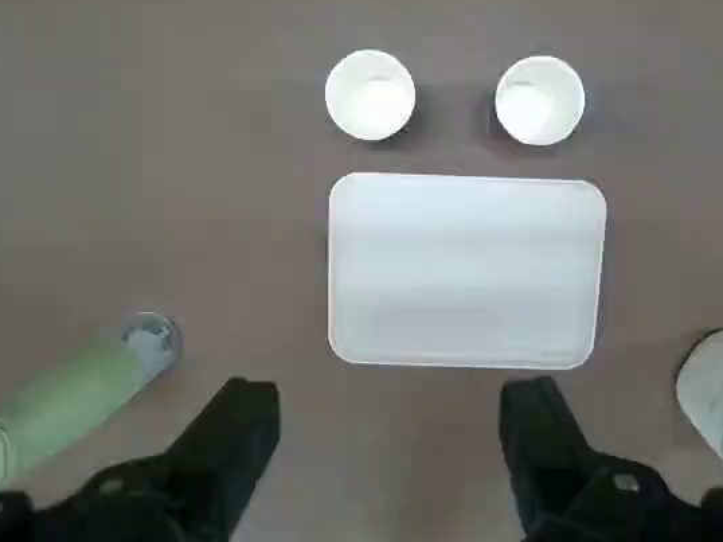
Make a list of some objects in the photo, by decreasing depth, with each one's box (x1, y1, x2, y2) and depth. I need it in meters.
white plastic container: [329, 173, 606, 369], 0.585 m
white cup: [495, 56, 585, 145], 0.553 m
white cup: [325, 50, 415, 141], 0.538 m

